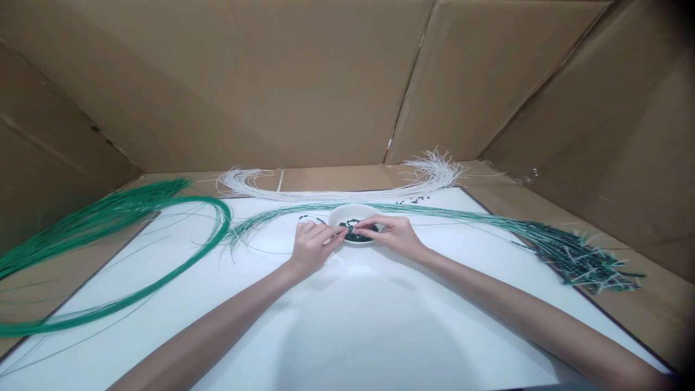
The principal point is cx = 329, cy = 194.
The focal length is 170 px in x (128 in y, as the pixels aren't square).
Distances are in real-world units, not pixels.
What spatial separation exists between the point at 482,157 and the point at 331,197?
0.60 m

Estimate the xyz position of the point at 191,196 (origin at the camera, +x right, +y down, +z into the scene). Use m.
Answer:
(-0.365, 0.007, 0.455)

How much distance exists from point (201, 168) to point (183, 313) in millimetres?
1366

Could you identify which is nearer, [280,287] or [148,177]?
[280,287]

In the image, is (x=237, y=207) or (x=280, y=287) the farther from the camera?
(x=237, y=207)

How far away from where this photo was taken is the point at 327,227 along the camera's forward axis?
0.865 ft

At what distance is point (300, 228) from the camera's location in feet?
0.94

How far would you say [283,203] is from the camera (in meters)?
0.43

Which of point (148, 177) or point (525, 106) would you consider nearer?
point (525, 106)

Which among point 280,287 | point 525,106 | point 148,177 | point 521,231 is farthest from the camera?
point 148,177

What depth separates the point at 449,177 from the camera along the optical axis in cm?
48.0

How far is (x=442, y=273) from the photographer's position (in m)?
0.24

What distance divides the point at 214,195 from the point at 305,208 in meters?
0.26

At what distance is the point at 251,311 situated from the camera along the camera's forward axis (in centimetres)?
21.8

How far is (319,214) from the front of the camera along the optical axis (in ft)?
1.28

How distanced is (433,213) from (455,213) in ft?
0.18

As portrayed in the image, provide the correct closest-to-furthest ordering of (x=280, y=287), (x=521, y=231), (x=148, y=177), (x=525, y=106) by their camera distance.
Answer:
(x=280, y=287), (x=521, y=231), (x=525, y=106), (x=148, y=177)

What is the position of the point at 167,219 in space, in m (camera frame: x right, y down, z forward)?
(-0.371, 0.075, 0.392)

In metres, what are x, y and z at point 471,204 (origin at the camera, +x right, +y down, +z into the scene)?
(0.355, 0.032, 0.427)

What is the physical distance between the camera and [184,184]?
0.49 metres

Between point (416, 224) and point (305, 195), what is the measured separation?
0.892 ft

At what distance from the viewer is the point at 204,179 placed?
0.52 metres

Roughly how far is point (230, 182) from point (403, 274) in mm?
501
